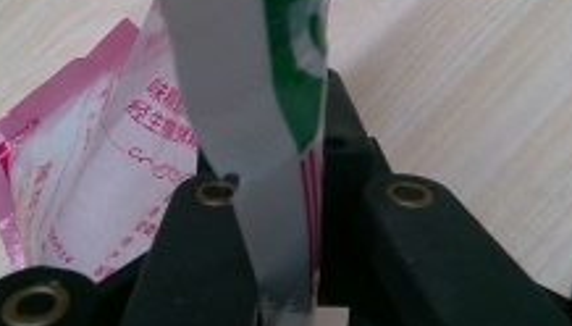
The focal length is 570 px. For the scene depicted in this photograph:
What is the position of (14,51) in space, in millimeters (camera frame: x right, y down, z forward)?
(-109, -44, 216)

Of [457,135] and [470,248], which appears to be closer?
[470,248]

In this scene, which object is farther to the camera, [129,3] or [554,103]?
[129,3]

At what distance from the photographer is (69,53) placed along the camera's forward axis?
214 mm

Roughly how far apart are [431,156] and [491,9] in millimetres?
56

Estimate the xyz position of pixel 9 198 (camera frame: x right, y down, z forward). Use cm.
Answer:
(-9.8, 1.3, 19.6)

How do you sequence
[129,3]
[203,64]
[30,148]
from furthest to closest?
[129,3] > [30,148] > [203,64]

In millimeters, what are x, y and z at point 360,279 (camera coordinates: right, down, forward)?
(11, 17, 85)

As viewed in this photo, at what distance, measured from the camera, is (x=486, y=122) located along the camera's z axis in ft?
0.63

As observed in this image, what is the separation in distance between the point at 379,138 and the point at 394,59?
0.03m

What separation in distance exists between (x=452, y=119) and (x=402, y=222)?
12.8cm

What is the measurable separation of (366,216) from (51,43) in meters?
0.18

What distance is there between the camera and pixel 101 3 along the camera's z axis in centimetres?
21.5

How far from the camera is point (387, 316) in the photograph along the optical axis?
7.7cm

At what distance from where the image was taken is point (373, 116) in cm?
19.6

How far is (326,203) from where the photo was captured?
0.08 m

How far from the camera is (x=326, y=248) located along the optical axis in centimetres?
8.6

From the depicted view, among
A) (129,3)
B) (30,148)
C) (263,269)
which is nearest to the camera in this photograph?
(263,269)

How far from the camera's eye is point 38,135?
0.19m

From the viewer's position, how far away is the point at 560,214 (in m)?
0.18

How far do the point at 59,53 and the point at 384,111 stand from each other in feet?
0.41
